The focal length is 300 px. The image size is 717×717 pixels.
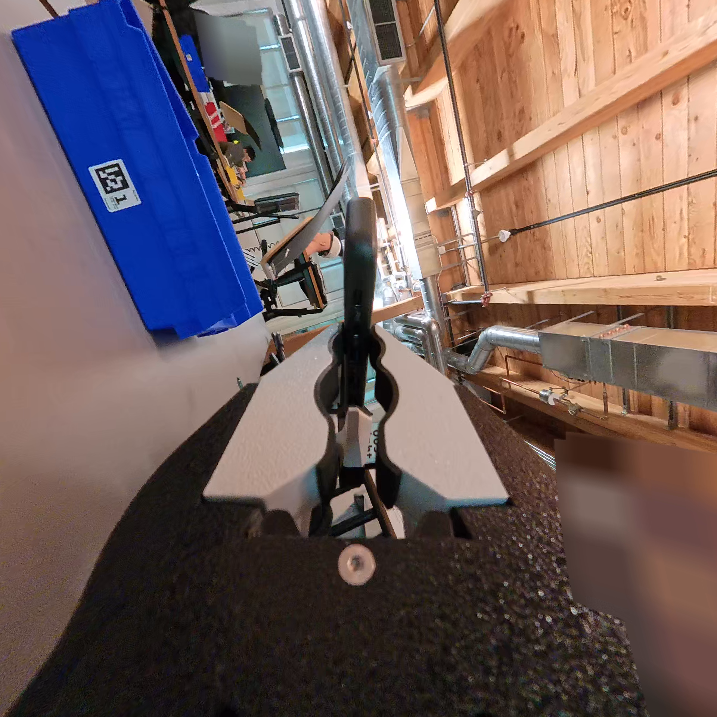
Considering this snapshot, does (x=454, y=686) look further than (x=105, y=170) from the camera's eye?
No

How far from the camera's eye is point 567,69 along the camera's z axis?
90.11 inches

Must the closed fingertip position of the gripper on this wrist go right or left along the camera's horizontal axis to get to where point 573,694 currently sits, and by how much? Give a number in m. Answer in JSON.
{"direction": "right", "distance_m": 0.027}

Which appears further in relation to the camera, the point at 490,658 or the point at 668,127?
the point at 668,127

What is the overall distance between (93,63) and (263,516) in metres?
0.410

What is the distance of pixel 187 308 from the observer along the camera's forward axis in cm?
30.3

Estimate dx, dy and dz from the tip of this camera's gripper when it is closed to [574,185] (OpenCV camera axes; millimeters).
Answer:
(1804, -1428, 2355)

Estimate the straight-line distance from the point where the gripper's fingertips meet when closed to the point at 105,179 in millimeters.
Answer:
305

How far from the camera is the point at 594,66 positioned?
2.118 m

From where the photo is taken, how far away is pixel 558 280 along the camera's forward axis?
2.937 meters

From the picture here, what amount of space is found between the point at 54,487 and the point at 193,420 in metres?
0.190

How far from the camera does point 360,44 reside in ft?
10.775

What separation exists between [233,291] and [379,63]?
13.308 ft

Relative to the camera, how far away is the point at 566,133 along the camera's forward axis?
2.174m

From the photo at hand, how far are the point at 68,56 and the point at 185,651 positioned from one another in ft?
1.424

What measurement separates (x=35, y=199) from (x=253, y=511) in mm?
295

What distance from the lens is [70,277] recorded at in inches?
8.67

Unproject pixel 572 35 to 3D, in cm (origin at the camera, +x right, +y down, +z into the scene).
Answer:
(155.3, -234.1, 218.1)

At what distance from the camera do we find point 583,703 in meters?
0.037

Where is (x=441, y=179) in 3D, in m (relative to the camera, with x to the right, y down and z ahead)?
(1.153, -2.485, 4.175)

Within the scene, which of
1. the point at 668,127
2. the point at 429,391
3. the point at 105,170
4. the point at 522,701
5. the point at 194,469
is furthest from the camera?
the point at 668,127

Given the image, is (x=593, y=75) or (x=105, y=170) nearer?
(x=105, y=170)

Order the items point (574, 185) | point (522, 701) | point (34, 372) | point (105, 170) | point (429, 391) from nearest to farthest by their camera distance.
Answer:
point (522, 701) → point (429, 391) → point (34, 372) → point (105, 170) → point (574, 185)

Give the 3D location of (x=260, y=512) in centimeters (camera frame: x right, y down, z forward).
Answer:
(-2.0, 3.2, 6.2)

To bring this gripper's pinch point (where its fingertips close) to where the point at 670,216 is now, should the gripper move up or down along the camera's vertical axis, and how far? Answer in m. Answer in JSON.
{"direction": "up", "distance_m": 0.931}

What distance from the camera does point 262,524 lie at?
61 mm

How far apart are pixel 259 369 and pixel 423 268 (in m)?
3.321
